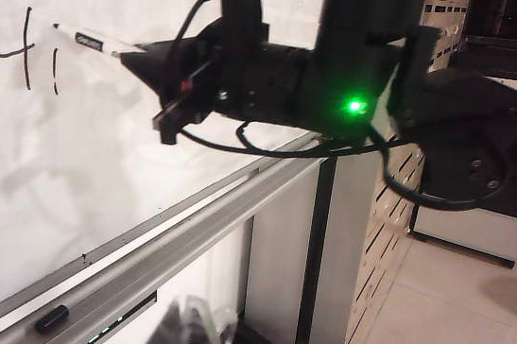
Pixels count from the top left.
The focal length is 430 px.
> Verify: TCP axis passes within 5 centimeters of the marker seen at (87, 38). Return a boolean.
False
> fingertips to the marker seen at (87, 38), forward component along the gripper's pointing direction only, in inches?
Around 12.0 inches forward.
